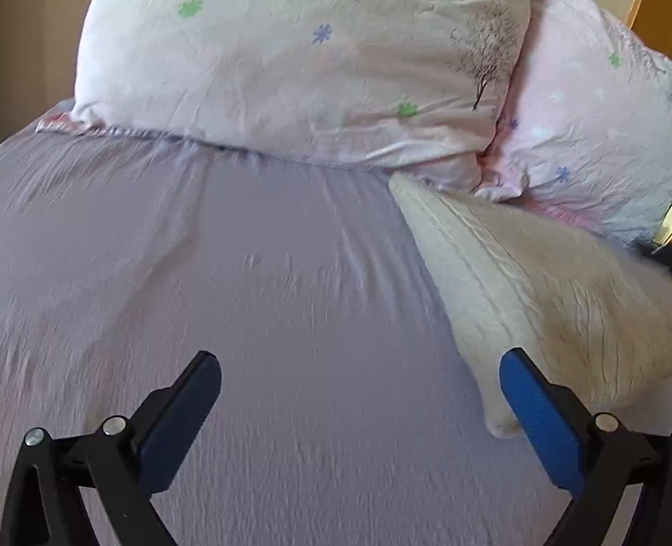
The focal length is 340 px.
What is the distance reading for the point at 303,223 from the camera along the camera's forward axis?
0.271 meters

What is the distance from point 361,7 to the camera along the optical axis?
0.838ft

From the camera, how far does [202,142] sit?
31.4 centimetres

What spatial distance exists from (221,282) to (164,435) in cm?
14.3

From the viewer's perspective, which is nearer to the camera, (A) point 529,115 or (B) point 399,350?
(B) point 399,350

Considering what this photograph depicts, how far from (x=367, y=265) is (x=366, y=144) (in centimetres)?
14.8

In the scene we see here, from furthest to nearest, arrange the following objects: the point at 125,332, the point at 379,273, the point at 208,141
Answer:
1. the point at 208,141
2. the point at 379,273
3. the point at 125,332

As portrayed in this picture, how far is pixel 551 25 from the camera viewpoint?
29.6cm

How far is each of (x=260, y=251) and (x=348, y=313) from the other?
77 millimetres

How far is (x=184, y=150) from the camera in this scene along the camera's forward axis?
0.300m

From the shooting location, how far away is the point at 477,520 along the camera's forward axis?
0.431ft

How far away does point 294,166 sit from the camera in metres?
0.331

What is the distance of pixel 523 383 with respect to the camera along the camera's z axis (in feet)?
0.292

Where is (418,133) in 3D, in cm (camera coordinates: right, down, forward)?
(8.6, -14.8, 33.0)

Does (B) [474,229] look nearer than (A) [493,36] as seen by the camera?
Yes

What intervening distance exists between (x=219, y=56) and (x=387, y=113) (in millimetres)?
179

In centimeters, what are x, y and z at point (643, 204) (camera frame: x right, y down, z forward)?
(51.4, -11.1, 38.1)

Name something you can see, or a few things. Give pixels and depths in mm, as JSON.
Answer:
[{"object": "cream garment", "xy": [545, 297], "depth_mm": 173}, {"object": "lilac bedsheet", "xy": [233, 286], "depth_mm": 208}]
